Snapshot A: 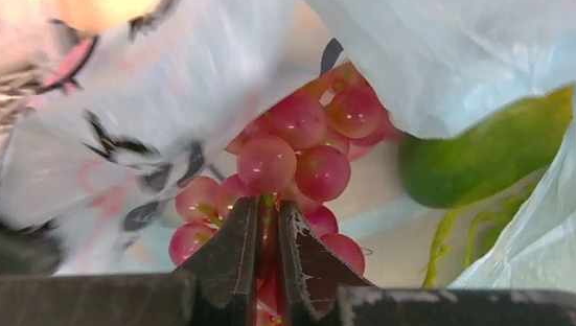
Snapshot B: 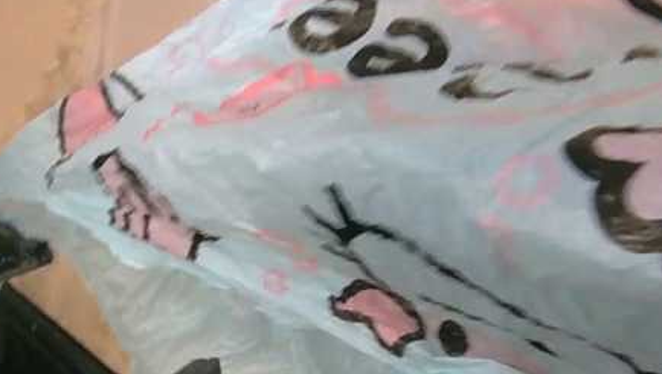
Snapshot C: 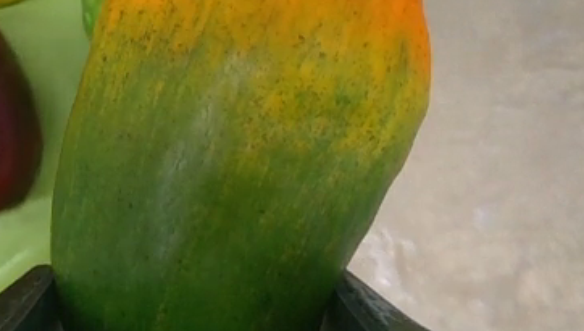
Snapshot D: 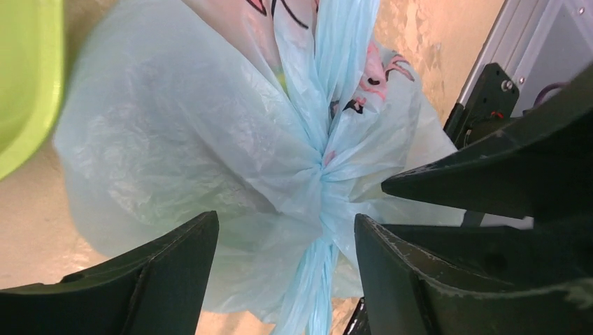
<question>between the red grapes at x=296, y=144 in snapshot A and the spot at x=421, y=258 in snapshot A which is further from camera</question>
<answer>the spot at x=421, y=258 in snapshot A</answer>
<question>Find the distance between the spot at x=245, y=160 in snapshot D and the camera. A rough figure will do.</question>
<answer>16 centimeters</answer>
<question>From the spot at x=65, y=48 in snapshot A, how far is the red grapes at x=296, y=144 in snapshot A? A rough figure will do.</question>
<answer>16 centimeters</answer>
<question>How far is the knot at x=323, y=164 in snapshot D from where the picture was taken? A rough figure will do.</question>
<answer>16 centimeters</answer>
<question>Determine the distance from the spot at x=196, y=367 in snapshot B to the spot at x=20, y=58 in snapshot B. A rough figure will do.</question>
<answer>46 centimeters</answer>
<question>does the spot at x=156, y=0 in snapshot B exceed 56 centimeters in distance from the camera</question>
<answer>no</answer>
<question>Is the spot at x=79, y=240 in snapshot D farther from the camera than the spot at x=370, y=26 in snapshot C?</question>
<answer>yes</answer>
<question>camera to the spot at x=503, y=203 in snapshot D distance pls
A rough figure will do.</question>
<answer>15 centimeters</answer>
